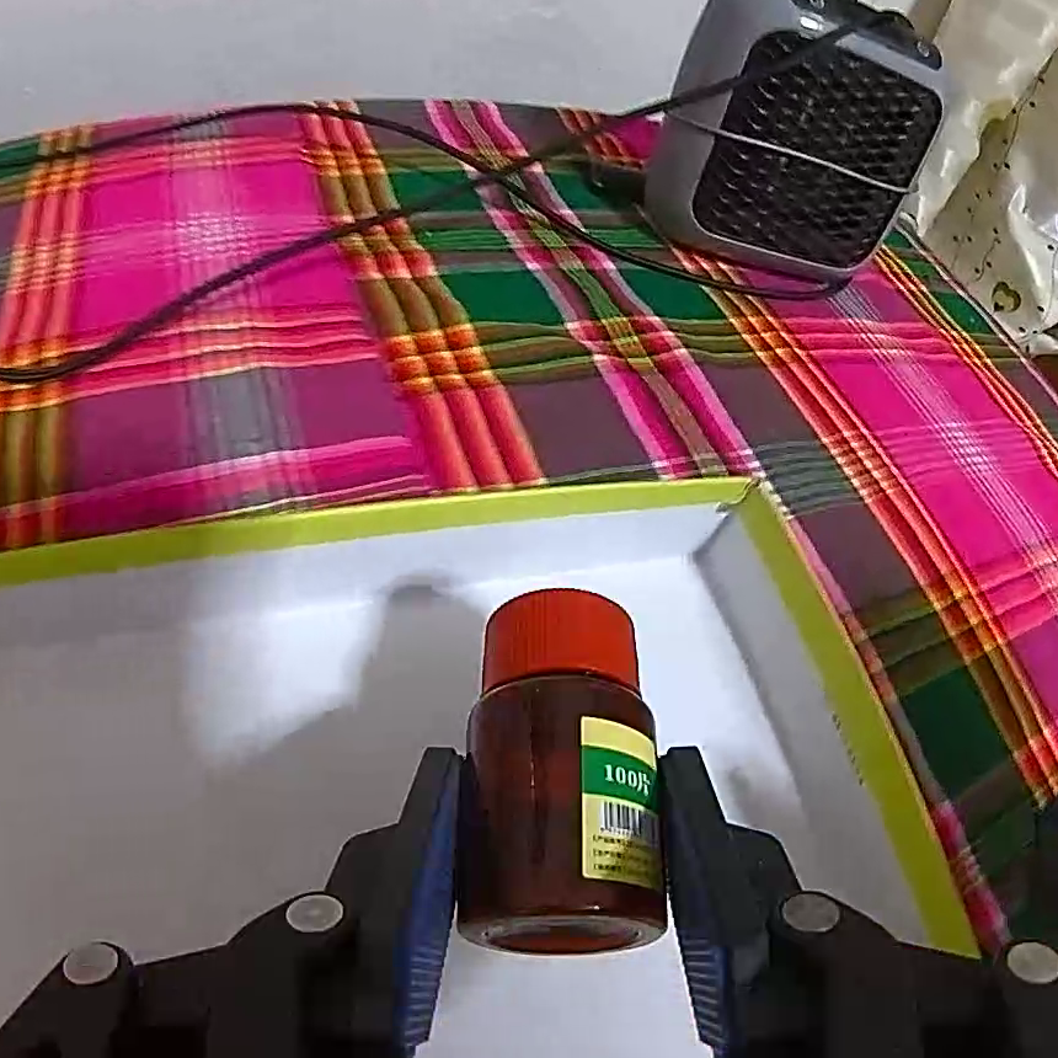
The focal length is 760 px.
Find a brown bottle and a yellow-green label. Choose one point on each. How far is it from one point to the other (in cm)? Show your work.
Brown bottle: pixel (559, 837), depth ≈ 9.7 cm
Yellow-green label: pixel (620, 764), depth ≈ 10.6 cm
Gap across the image ≈ 1.2 cm
Depth gap = 10.6 - 9.7 = 0.9 cm
Straight-line distance = √(gap across the image² + depth gap²) = √(1.2² + 0.9²) = 1.5 cm
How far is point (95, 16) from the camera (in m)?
0.315
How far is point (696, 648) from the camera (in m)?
0.192
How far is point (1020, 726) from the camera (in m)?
0.213
